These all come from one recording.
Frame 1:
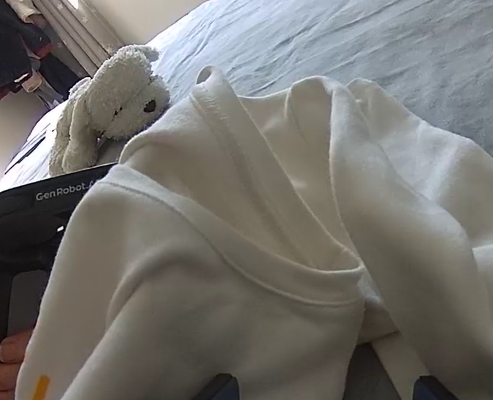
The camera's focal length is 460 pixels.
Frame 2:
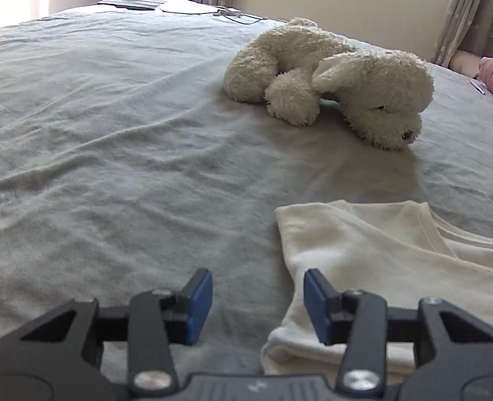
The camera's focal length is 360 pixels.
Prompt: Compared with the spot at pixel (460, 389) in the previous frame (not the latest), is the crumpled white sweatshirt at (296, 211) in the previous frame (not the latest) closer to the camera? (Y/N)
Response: N

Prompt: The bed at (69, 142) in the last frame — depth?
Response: Roughly 29.0 cm.

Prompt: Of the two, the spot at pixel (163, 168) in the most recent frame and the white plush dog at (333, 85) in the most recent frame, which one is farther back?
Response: The white plush dog at (333, 85) in the most recent frame is farther.

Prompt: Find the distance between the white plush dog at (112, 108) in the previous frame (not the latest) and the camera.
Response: Around 63.1 cm.

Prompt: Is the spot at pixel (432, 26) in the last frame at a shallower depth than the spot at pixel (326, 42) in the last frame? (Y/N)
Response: N

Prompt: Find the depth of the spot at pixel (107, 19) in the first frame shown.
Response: It's 248.0 cm away.

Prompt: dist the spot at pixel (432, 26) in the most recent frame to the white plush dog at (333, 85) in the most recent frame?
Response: Approximately 206.8 cm.

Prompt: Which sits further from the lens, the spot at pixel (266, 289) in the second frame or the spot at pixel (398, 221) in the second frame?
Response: I'd go with the spot at pixel (398, 221) in the second frame.

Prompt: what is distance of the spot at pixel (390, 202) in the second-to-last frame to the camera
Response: Estimated at 12.9 cm.

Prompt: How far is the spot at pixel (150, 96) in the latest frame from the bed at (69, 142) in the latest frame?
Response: About 13.5 cm apart.

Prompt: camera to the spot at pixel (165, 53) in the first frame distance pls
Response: 106.5 cm, roughly.

